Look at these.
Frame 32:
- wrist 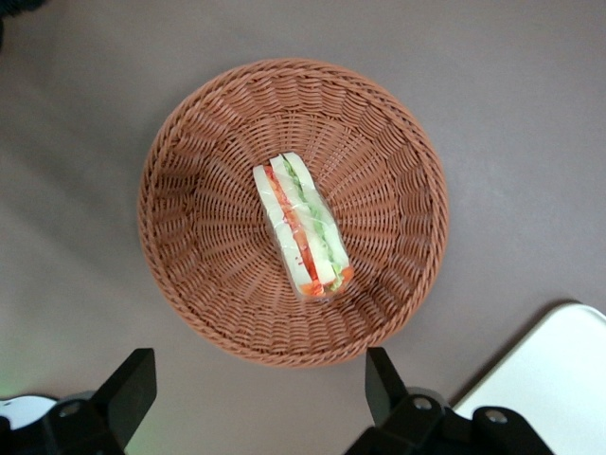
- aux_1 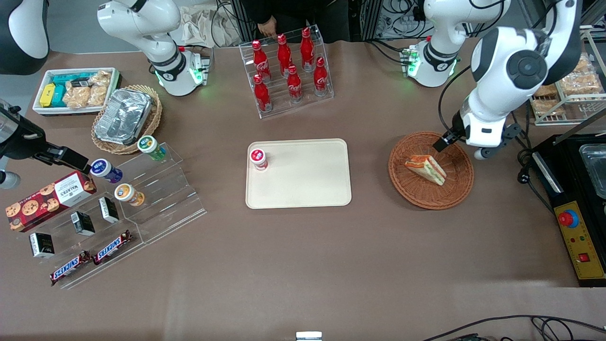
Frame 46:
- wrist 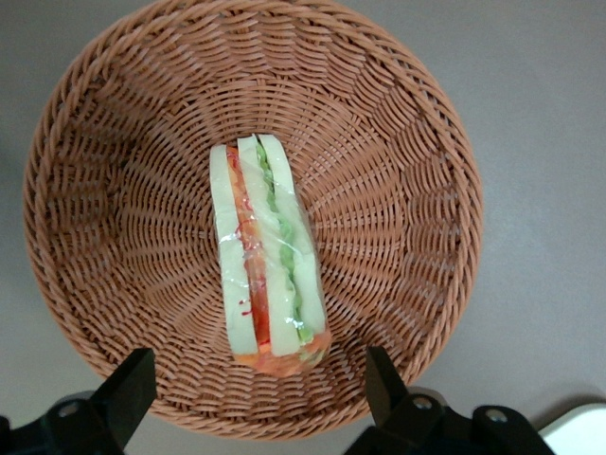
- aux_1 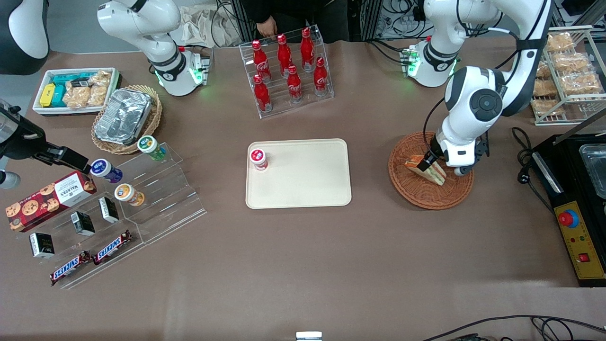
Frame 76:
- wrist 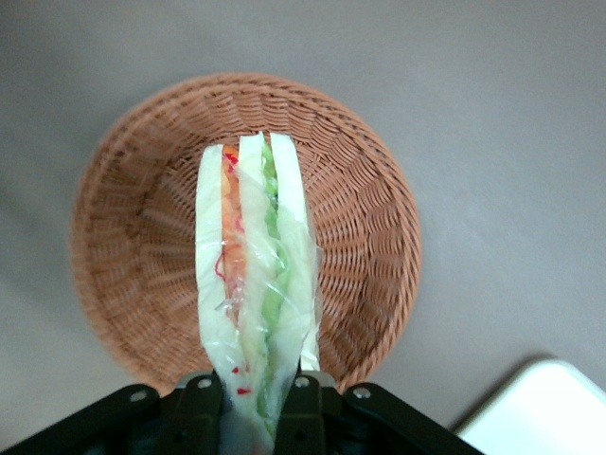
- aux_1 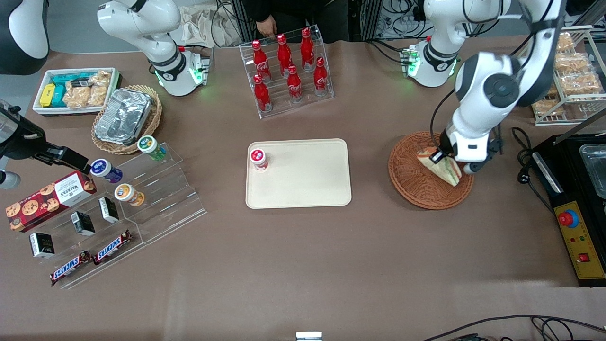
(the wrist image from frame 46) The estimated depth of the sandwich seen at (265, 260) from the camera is 0.181 m.
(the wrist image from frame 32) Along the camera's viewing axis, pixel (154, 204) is 0.354 m out.
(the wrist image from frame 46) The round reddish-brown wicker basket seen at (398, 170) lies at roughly 0.260 m from the camera.
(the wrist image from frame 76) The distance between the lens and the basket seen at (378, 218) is 0.318 m.
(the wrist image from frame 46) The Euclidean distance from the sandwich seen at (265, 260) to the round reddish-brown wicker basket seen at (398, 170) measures 0.130 m.
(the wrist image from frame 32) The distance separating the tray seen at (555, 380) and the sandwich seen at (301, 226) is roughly 0.352 m.
